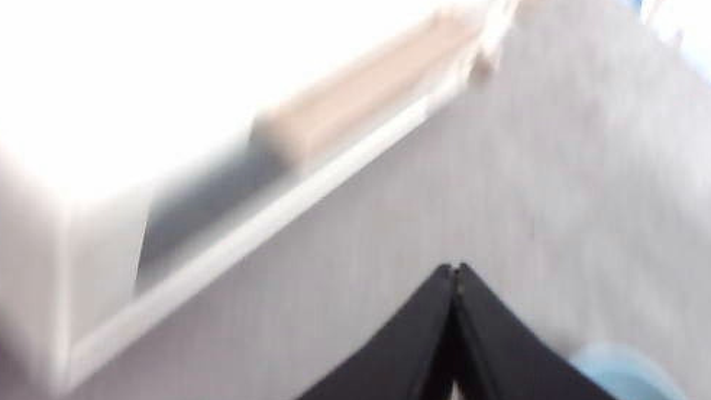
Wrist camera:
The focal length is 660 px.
| the oven near (154, 94) alignment move from the tool axis (mm; positive means right and up) | -108, 7 |
| the tan handle near (362, 87) L/R of the gripper | left |
| remaining stroke from the fingertips to the tan handle near (362, 87) (mm) | 186 |
